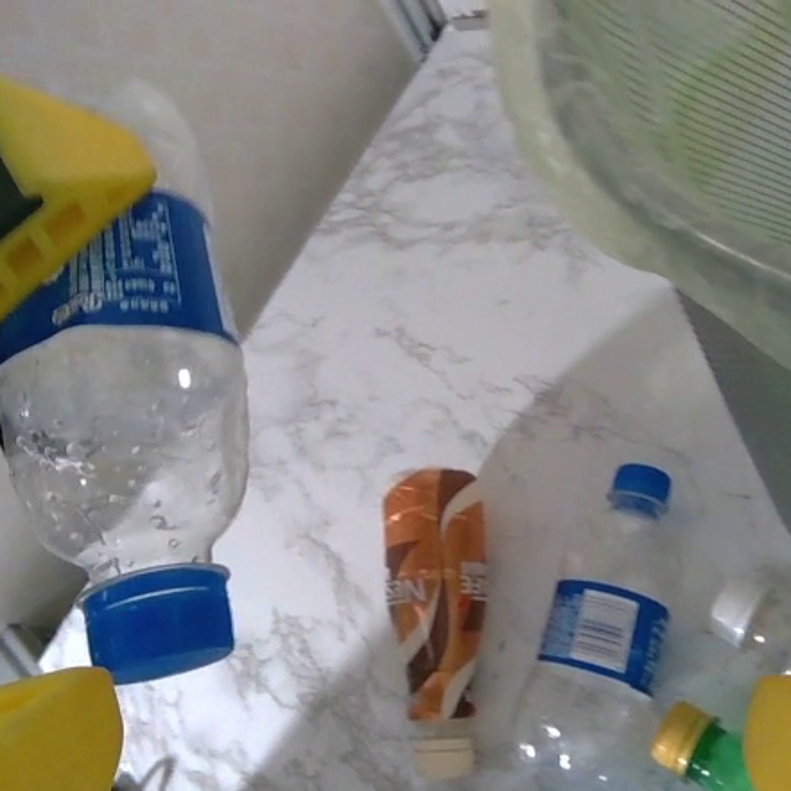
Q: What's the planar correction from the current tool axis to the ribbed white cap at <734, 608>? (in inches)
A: right: 5.3, then down: 5.1
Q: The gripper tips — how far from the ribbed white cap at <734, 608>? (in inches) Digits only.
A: 10.4
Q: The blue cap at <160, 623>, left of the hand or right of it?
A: left
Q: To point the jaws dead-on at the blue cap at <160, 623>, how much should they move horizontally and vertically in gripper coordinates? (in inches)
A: left: 2.3, then down: 1.0
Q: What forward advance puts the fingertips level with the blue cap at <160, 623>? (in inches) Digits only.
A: 1.9
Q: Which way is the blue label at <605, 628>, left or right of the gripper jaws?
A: right
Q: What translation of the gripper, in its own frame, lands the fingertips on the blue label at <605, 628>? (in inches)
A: right: 3.1, then down: 5.7, then forward: 7.4
